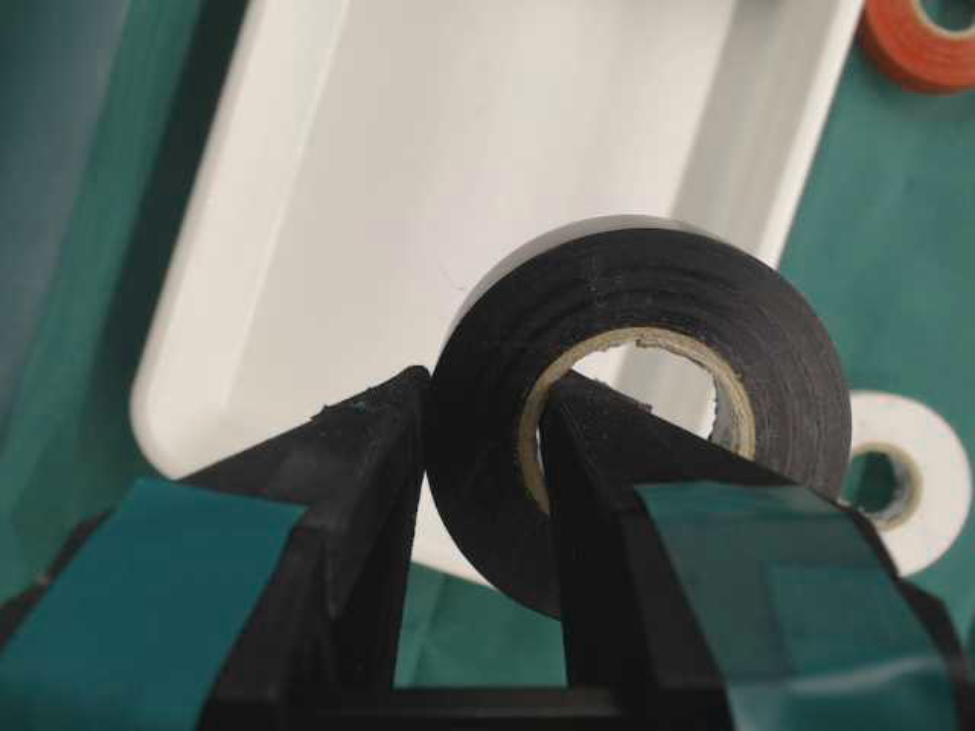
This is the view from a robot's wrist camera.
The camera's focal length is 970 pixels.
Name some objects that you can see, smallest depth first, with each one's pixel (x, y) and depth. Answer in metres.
- red tape roll: [920, 55], 0.385 m
- white tape roll: [931, 509], 0.392 m
- white plastic tray: [366, 163], 0.413 m

